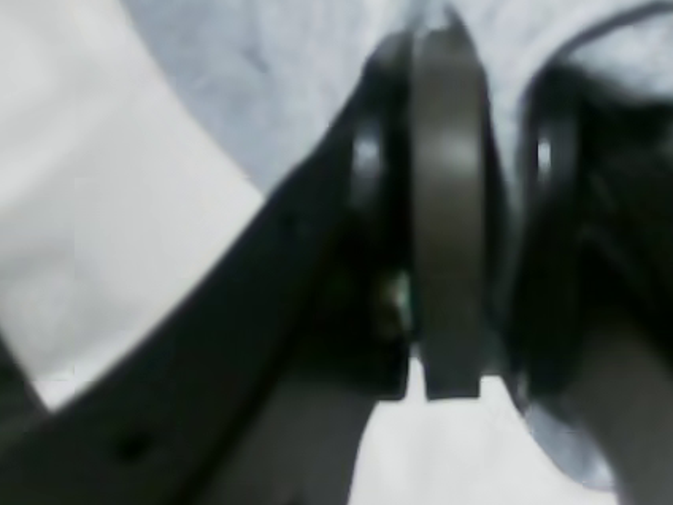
Question: Is the camera more than 20 cm away from the spot at pixel (x=551, y=305)? (Y/N)
Answer: N

Question: Is the gap between the camera and the spot at pixel (x=591, y=305) smaller than 5 cm? (Y/N)
Answer: N

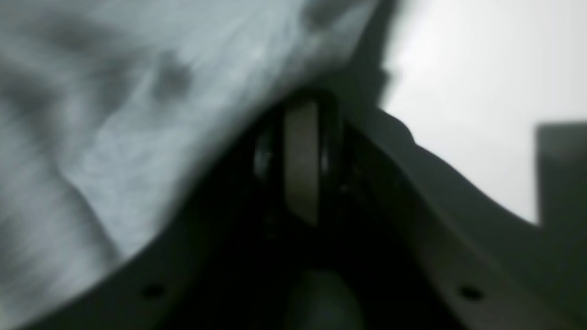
Question: Is the camera more than 20 cm away from the spot at pixel (x=565, y=63)? (Y/N)
Answer: N

Question: Is the gap between the camera and the spot at pixel (x=578, y=72) smaller than 20 cm? (Y/N)
Answer: Y

